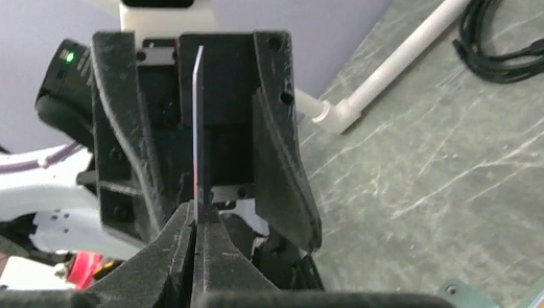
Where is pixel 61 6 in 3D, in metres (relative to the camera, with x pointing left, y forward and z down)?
(0.310, 0.634, -0.217)

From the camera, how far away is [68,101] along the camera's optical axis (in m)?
0.291

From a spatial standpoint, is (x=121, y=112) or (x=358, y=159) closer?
(x=121, y=112)

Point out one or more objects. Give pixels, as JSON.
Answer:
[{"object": "card", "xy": [196, 116]}]

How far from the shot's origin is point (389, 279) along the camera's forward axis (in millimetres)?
476

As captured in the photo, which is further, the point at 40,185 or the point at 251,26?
the point at 251,26

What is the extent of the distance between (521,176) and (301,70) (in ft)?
1.355

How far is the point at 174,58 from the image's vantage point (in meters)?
0.244

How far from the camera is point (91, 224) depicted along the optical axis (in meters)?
0.490

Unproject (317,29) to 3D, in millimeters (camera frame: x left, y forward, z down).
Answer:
(-70, 728, -196)

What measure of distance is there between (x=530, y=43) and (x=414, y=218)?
8.00 inches

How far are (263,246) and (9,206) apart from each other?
31.8 centimetres

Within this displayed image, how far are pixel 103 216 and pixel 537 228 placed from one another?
33.4 cm

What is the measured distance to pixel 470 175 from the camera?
1.495 feet

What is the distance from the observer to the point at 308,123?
0.764 meters

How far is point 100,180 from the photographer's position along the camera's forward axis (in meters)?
0.218

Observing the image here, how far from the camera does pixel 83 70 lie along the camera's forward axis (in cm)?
29.3

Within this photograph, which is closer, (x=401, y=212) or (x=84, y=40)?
(x=401, y=212)
